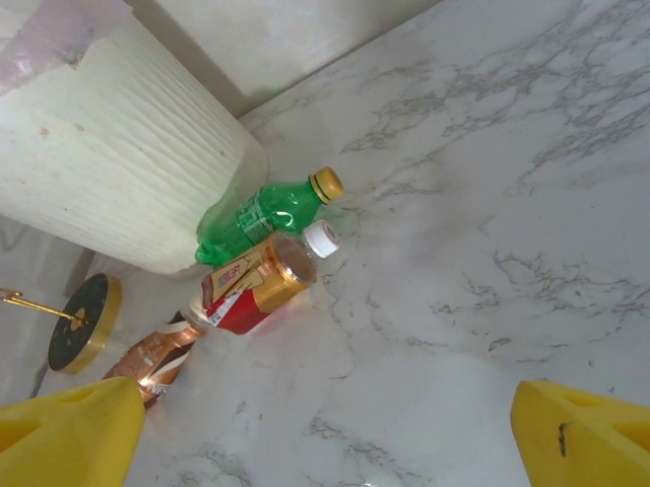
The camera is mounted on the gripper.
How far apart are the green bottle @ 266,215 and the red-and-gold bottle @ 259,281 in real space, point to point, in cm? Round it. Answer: 6 centimetres.
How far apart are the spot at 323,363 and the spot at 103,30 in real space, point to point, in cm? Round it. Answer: 33 centimetres.
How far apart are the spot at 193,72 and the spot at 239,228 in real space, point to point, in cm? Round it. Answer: 32 centimetres.
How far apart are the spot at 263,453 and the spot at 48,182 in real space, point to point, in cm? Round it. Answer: 29 centimetres.
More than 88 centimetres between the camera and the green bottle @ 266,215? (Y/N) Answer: N.
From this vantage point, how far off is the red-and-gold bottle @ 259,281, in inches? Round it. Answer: 13 inches.
